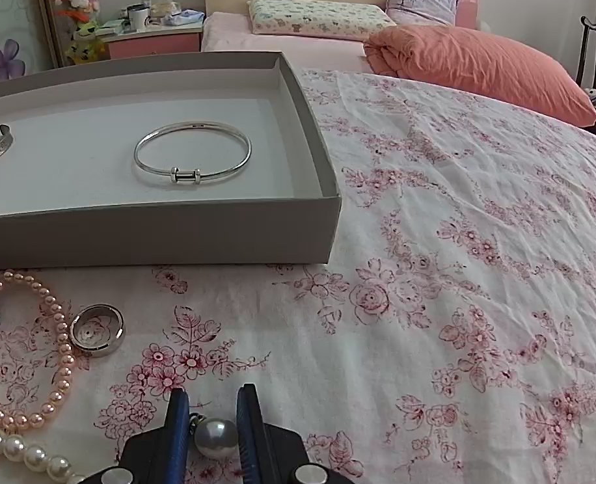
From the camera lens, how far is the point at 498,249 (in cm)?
20.3

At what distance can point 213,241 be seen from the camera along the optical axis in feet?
0.512

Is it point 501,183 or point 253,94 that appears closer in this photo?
point 501,183

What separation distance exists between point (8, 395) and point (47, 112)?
0.848 ft

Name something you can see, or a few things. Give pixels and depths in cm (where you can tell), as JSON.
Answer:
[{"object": "grey pearl pendant", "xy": [216, 438], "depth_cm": 11.0}, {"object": "silver ring", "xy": [97, 329]}, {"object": "peach pearl strand", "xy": [19, 349]}, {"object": "cloth-covered table", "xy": [507, 332], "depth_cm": 16.1}]

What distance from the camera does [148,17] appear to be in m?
1.704

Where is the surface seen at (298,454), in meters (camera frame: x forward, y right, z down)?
(0.086, 0.002, 0.050)

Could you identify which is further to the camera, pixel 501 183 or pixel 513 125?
pixel 513 125

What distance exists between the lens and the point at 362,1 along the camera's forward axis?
1.877m

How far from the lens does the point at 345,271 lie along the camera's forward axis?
0.175 metres

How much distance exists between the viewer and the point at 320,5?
5.602 ft

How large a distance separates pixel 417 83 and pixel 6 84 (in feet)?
1.306

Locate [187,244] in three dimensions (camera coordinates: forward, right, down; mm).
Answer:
(155, -44, 1)

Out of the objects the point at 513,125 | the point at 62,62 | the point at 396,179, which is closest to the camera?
the point at 396,179

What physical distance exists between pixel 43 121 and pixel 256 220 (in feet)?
0.766

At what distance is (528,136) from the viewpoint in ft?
1.131

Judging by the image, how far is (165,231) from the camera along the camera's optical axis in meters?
0.149

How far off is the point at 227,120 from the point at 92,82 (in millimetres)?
131
